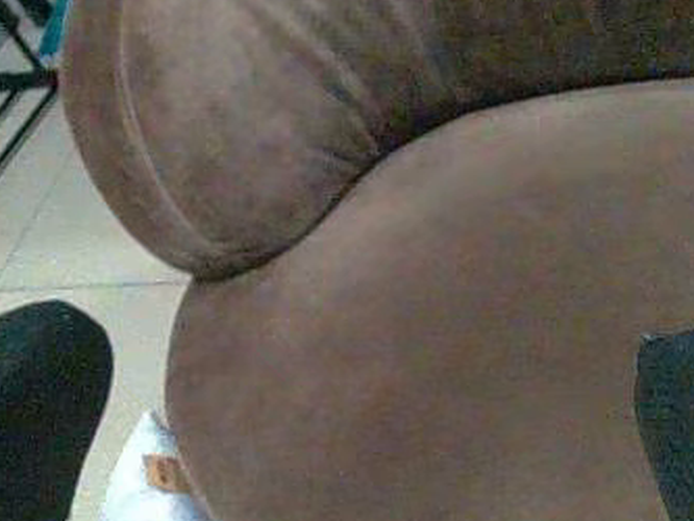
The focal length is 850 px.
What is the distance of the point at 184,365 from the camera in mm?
735

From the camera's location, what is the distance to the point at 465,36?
74.7 cm

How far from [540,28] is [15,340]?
706 millimetres

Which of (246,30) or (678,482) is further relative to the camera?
(246,30)

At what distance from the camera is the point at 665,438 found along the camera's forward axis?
0.321ft

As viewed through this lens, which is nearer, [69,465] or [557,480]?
[69,465]

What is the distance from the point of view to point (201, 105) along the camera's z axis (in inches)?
26.84

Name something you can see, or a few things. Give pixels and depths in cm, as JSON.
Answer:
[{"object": "sofa", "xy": [455, 392], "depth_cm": 57.2}]

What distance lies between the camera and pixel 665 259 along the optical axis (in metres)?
0.59

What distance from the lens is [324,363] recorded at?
0.64m

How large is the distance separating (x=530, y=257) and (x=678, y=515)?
547 mm

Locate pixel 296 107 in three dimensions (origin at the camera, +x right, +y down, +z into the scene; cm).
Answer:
(-4.4, -13.1, 73.1)

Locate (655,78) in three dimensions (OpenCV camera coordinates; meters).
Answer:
(0.262, -0.155, 0.741)

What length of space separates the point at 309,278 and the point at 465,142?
193mm

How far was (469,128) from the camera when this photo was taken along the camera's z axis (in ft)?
2.61

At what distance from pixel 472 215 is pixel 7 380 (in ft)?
2.07

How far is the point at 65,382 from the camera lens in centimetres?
8.5

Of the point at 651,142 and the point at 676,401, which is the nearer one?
the point at 676,401
